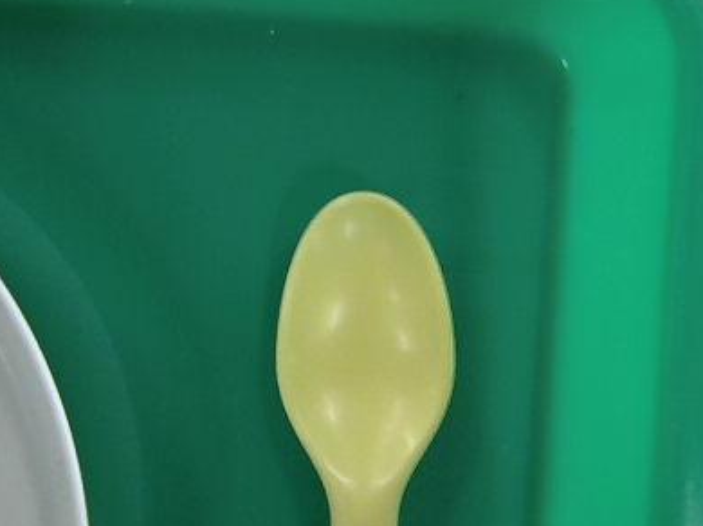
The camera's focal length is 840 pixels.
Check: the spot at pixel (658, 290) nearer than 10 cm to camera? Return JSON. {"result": false}
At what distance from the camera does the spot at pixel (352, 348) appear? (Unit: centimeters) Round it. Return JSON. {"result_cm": 18}
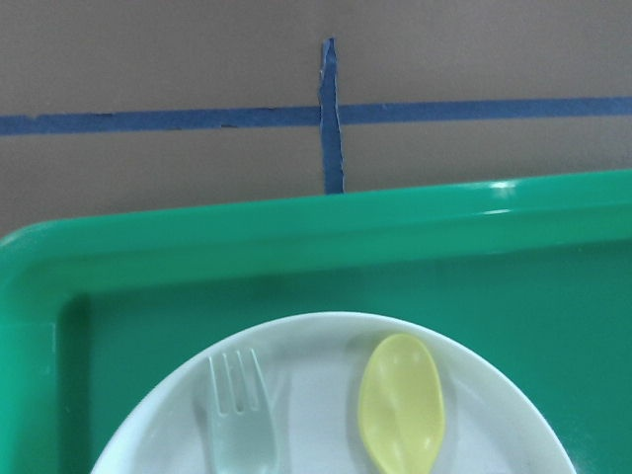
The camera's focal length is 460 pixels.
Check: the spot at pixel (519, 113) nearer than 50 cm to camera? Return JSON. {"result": true}
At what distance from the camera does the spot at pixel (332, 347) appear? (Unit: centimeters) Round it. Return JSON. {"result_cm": 19}
